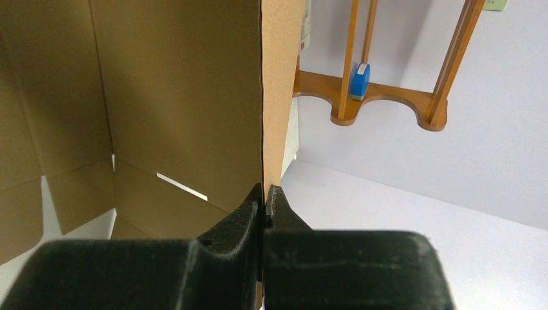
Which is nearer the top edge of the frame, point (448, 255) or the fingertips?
The fingertips are nearer the top of the frame than point (448, 255).
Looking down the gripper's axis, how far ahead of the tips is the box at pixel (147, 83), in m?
Roughly 0.083 m.
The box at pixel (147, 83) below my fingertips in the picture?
No.
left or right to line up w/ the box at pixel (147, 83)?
From what I can see, left.
